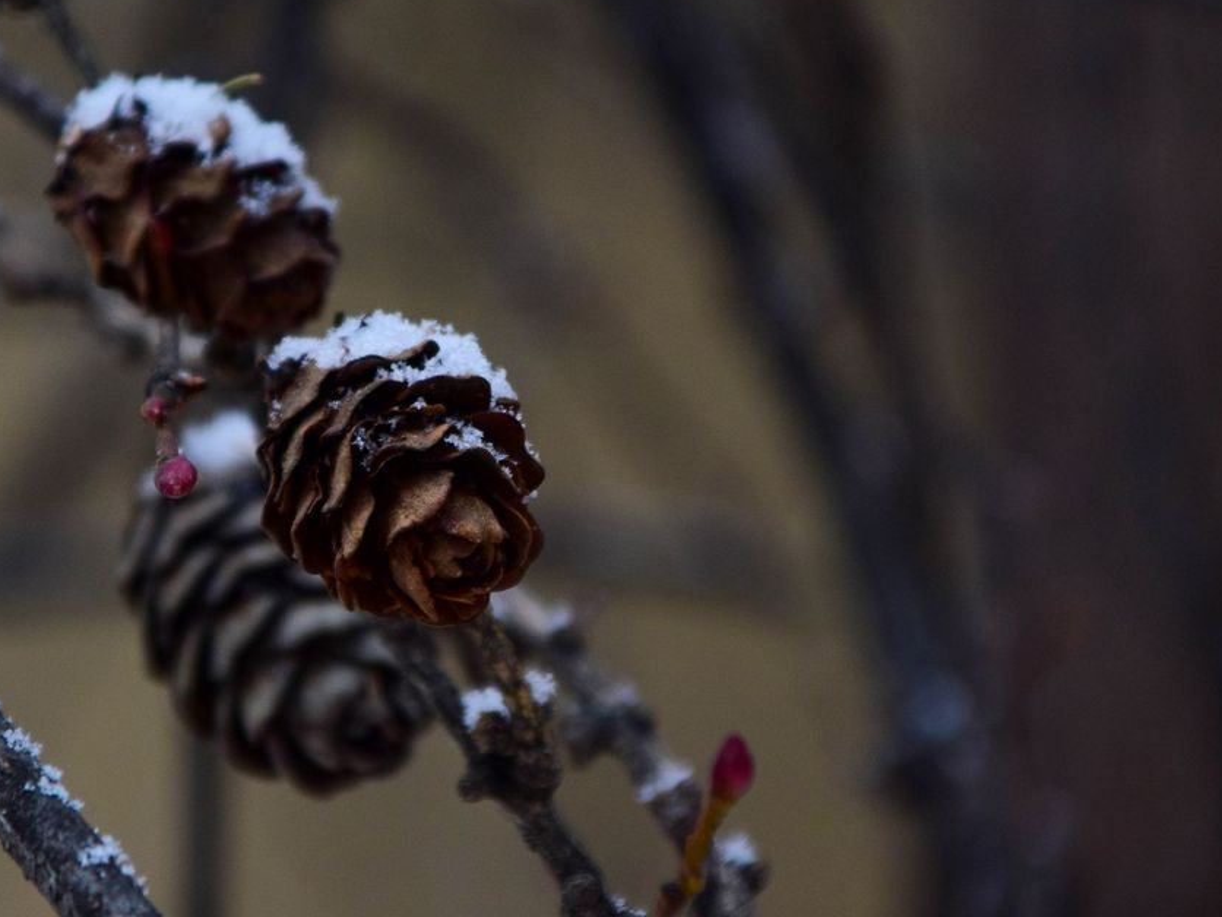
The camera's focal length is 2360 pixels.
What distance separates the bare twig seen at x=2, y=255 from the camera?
Somewhere near 17.0cm.
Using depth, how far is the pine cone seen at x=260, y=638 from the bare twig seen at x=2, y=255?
Roughly 3.5cm.
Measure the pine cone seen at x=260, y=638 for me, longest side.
Around 2.5cm, longest side.
